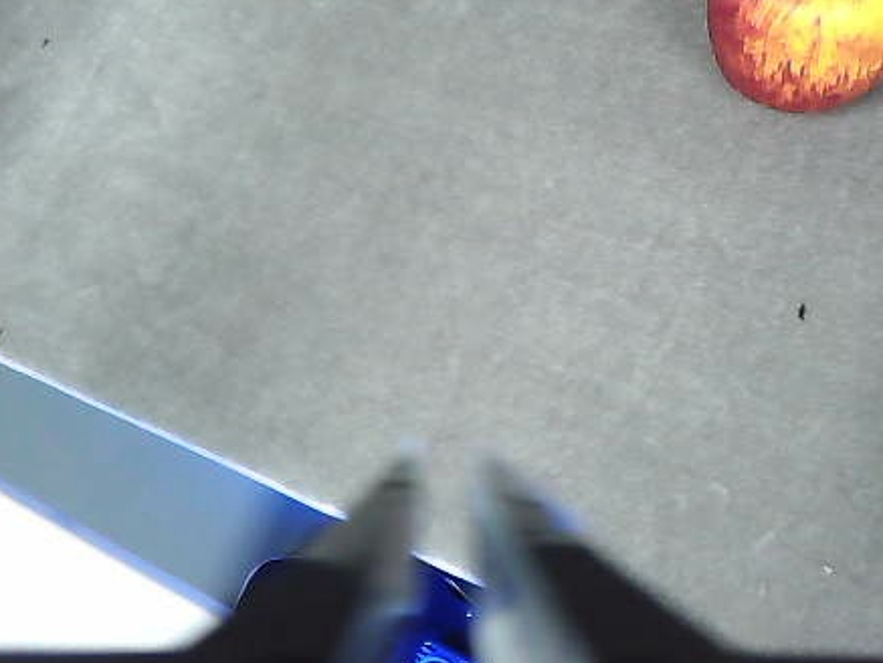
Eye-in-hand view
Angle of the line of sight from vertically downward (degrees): 24
